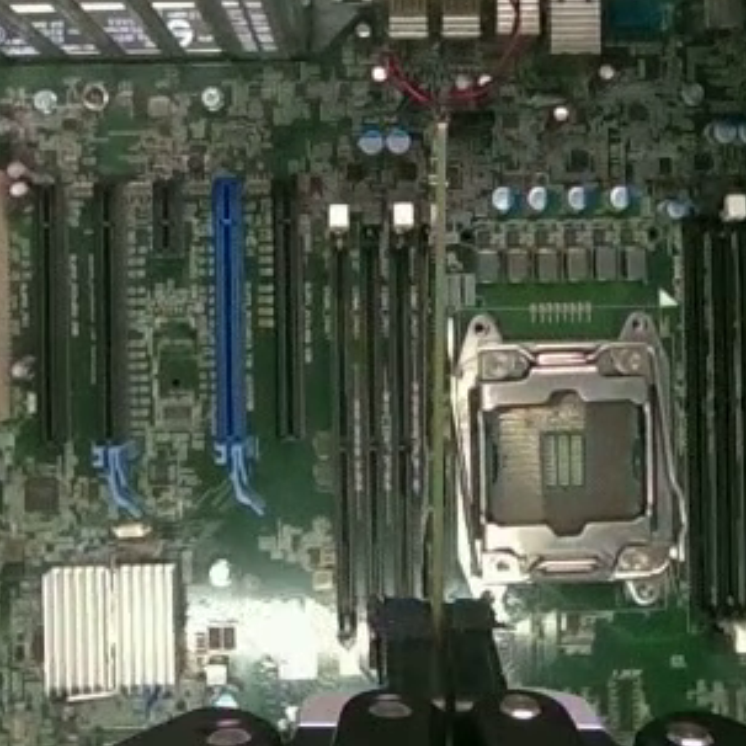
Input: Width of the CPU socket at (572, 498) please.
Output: about 7.4 centimetres
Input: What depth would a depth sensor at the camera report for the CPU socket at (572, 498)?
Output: about 33.9 centimetres
